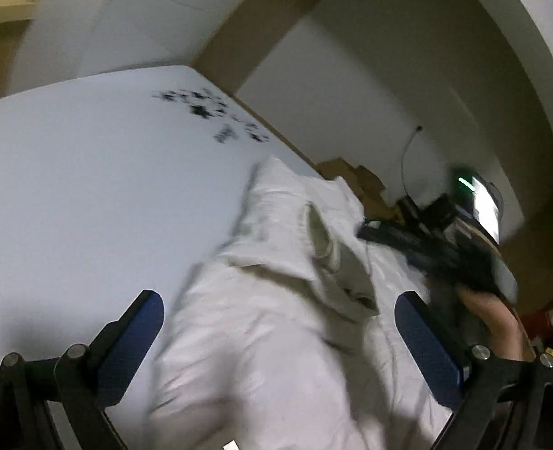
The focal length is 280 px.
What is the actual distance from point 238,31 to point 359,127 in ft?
3.859

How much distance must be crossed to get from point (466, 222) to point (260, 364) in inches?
8.59

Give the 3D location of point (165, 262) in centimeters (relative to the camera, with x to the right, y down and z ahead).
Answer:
(-11.1, 3.8, 25.9)

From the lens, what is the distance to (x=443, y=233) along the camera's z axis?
5.732 feet

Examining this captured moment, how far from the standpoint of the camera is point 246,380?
198 mm

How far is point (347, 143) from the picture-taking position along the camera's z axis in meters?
1.833

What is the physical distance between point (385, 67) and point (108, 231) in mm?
1872

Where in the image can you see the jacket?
[267,337]

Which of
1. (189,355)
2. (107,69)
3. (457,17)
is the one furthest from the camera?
(457,17)

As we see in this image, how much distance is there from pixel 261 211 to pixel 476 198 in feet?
0.903

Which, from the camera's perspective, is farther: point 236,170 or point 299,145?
point 299,145

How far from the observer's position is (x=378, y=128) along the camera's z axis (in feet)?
5.702

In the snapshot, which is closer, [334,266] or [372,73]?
[334,266]

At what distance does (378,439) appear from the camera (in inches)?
9.42

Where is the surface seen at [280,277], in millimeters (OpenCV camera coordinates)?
(4, 62, 319)

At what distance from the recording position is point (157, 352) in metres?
0.196

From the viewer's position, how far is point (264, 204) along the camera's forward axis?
1.338 ft

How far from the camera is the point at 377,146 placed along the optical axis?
1804mm
